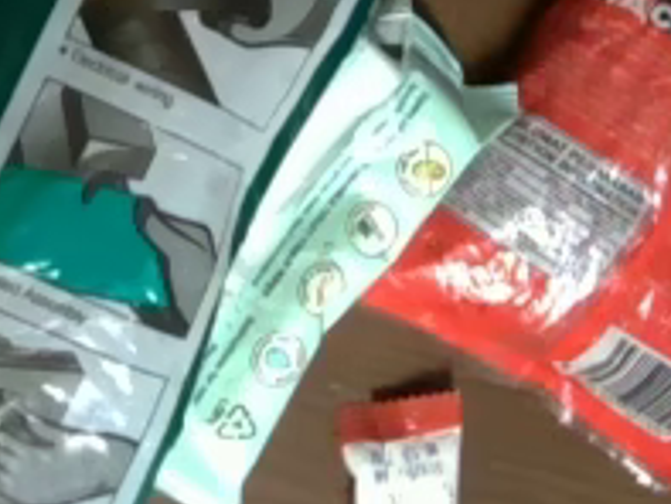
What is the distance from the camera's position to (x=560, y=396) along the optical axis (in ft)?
0.996

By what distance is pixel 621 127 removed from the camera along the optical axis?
0.269 meters

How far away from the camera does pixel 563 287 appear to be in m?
0.277

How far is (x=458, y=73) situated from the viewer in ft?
0.891

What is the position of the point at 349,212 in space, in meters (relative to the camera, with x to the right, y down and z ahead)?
(0.003, -0.009, 0.257)

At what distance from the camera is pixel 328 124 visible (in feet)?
0.817

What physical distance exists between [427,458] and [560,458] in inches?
1.85

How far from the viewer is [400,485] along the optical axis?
297 millimetres

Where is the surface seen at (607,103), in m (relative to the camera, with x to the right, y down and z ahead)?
(0.064, -0.036, 0.268)

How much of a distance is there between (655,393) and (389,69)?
0.114 metres

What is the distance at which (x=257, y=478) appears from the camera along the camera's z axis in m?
0.290

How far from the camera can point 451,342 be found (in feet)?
0.945

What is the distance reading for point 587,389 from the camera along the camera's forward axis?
299 millimetres

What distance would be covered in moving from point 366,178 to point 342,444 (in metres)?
0.076

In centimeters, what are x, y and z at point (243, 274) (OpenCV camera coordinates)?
(-2.1, 0.5, 25.0)
